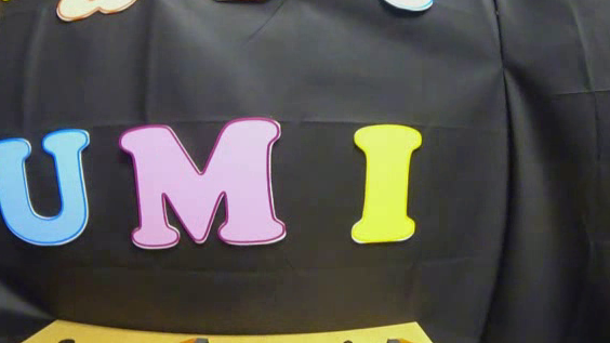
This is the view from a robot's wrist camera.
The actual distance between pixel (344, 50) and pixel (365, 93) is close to 13.1 centimetres.
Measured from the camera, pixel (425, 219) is 86.4 centimetres away.
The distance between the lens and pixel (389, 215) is 83.3 centimetres.
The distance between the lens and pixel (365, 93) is 81.3 centimetres.
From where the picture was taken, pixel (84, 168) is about 71.7 centimetres away.
